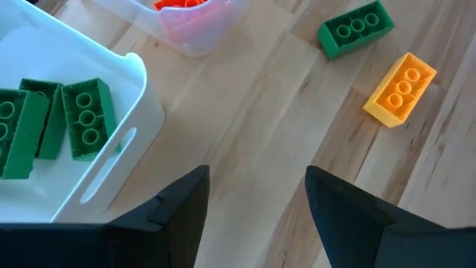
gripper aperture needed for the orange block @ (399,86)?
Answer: About 3.6 centimetres.
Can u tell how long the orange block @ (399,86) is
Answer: I'd put the orange block @ (399,86) at 6.8 centimetres.
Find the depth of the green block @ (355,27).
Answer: The green block @ (355,27) sits about 23.6 centimetres away.
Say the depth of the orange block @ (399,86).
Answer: Around 22.5 centimetres.
